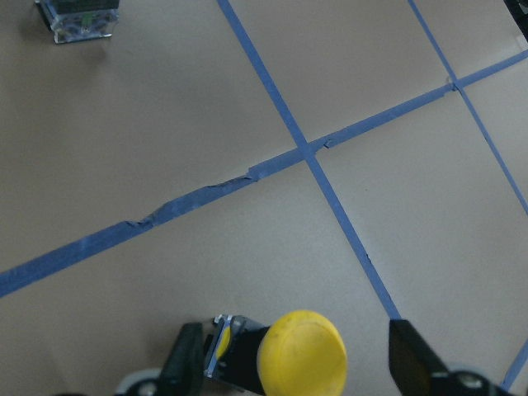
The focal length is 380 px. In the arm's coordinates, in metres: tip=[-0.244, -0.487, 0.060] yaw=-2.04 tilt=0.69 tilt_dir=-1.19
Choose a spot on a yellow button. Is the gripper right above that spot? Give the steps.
Yellow button: pixel (302, 355)
Going straight down, the gripper lands at: (293, 336)
Error right in the image ≈ -0.009 m (as if seen from straight overhead; perspective puts the point's pixel right of the landing spot)
Error up in the image ≈ -0.008 m
Image right, in the arm's axes = (cos(yaw), sin(yaw)) = (cos(-2.04), sin(-2.04)) = (-0.452, -0.892)
Image up, in the arm's axes = (-sin(yaw), cos(yaw)) = (0.892, -0.452)
Move = error right × image right + error up × image up = -0.009 × (-0.452, -0.892) + (-0.008) × (0.892, -0.452) = (-0.003, 0.012) m
Target = tip + move = (-0.244, -0.487) + (-0.003, 0.012) = (-0.247, -0.475) m
Length of the move = √((-0.003)² + 0.012²) = 0.012 m
Lined up (within 0.02 m)? 0.012 < 0.02, so yes
